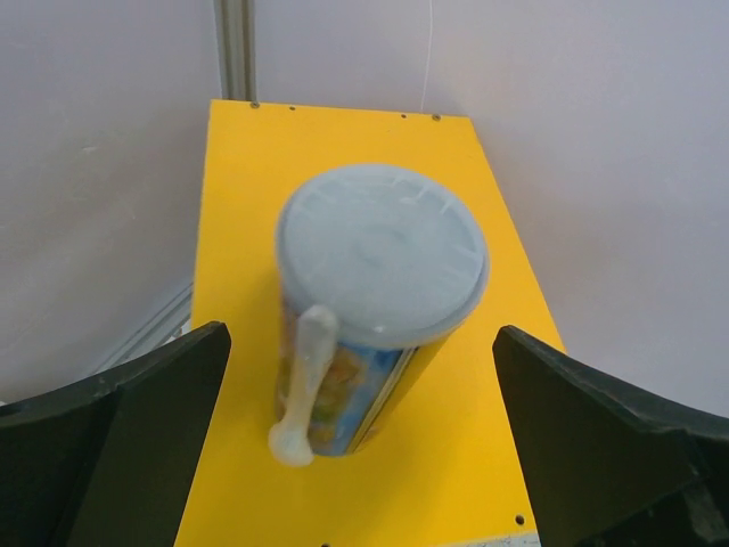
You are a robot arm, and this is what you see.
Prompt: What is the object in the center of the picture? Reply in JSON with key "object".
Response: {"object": "container with a whitish plastic lid"}

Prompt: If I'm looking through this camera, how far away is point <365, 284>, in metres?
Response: 0.117

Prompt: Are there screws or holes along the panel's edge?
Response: Yes, several

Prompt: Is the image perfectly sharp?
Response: No, slightly blurry

